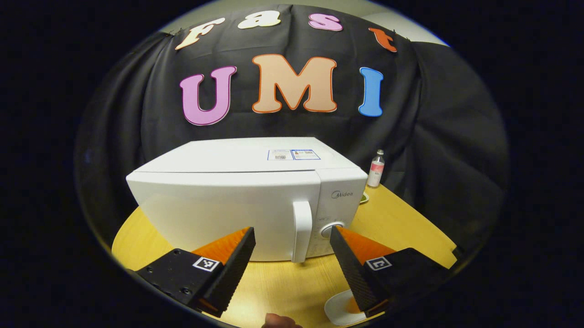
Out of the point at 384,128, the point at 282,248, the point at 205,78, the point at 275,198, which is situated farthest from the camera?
the point at 384,128

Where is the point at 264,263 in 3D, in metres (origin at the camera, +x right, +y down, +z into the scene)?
(-0.058, 0.225, 0.235)

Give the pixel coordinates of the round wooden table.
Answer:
[283,284]

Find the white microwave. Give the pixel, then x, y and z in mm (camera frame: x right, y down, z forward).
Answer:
(237,205), at (-67, 52, 163)

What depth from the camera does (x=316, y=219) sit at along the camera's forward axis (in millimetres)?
192

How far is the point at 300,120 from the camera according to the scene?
22.49 inches

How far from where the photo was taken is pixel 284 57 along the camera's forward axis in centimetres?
43.5

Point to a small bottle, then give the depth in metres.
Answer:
(376, 169), 0.522 metres

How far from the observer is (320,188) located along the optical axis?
167 mm

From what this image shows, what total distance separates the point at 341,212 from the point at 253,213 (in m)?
0.12

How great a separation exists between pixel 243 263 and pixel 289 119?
1.864 feet

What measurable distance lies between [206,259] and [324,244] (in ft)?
0.71

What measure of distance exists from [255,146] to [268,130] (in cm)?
30.6

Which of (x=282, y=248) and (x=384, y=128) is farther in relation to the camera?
(x=384, y=128)

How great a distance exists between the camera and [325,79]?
49.6 cm

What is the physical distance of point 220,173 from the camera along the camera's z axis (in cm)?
16.6

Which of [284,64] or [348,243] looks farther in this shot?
[284,64]

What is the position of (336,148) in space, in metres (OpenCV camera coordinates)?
(0.198, -0.097, 0.637)

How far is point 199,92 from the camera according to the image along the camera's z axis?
457 mm

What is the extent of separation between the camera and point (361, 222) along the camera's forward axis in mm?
372
